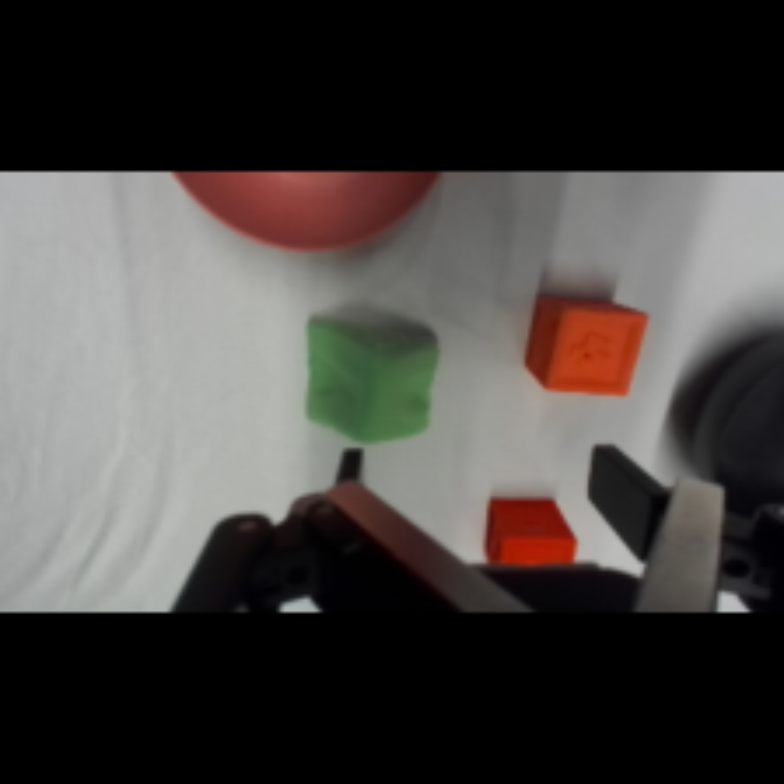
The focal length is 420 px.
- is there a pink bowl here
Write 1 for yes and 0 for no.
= 1
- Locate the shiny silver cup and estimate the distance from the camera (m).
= No shiny silver cup visible.
